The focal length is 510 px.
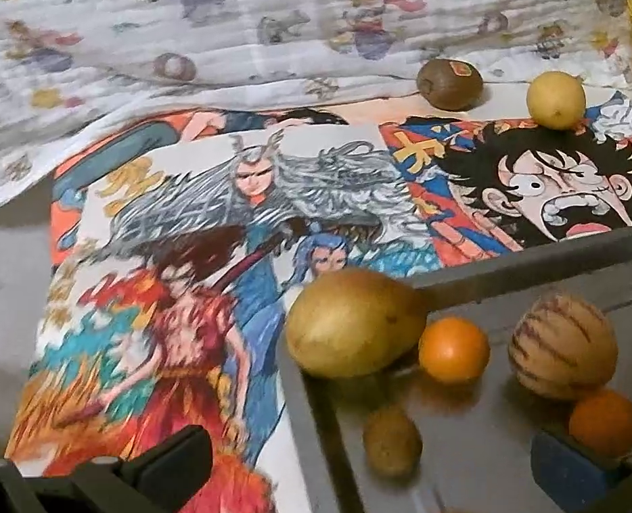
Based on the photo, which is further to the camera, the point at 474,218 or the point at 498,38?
the point at 498,38

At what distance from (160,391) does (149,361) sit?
2.1 centimetres

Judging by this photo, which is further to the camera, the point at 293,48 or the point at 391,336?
the point at 293,48

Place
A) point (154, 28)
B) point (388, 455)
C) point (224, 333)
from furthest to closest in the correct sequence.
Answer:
point (154, 28) → point (224, 333) → point (388, 455)

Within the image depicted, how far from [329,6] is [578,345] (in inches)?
14.07

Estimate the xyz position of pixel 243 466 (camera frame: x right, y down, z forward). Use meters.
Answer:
(-0.037, 0.099, 0.222)

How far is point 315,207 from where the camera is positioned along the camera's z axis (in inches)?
14.08

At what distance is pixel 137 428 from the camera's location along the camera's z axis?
0.765ft

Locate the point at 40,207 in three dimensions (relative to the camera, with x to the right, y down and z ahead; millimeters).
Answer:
(-312, -62, 504)

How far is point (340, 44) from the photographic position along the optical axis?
1.438 ft

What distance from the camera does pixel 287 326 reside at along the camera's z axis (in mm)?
231

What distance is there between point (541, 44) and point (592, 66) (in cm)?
7.3

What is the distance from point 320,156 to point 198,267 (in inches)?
5.48

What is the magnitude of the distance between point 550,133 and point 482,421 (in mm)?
300

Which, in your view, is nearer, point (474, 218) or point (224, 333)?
point (224, 333)

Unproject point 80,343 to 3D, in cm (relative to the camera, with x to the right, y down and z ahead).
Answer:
(-13.8, 4.7, 26.7)

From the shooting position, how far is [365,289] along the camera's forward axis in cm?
22.8

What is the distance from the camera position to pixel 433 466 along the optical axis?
21.0 cm

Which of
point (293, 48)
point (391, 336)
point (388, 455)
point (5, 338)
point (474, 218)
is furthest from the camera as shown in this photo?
point (5, 338)

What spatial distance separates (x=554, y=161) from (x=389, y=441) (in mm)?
289

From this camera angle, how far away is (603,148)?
0.389m

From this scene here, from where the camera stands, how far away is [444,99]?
0.440m

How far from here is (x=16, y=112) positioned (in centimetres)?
40.7
